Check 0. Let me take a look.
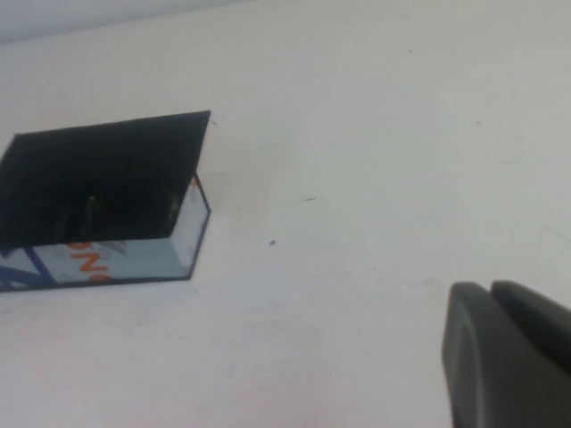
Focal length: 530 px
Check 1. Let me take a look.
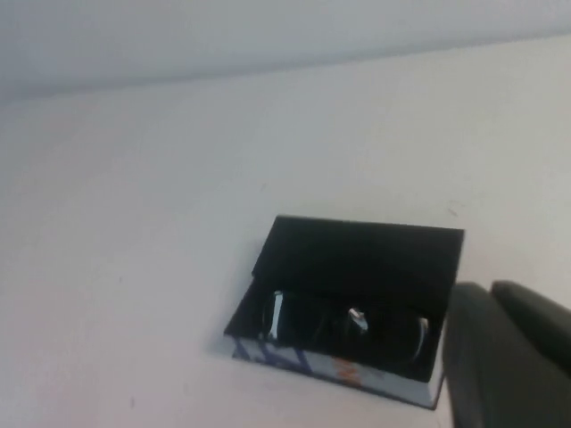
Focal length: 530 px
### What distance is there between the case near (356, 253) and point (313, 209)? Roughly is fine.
12 cm.

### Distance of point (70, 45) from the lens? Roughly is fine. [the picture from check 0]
71 cm.

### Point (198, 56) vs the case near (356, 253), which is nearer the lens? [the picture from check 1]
The case near (356, 253).

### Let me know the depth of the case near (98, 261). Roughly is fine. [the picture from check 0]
34 cm.

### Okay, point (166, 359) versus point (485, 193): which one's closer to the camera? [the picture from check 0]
Point (166, 359).

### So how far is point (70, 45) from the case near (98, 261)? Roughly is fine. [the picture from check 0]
47 cm.

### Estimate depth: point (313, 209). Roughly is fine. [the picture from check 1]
55 cm.

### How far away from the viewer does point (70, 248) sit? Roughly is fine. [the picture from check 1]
61 cm.

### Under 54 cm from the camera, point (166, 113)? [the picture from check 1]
No.

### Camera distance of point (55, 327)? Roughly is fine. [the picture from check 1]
53 cm.

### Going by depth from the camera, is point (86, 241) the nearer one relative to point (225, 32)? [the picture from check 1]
Yes.

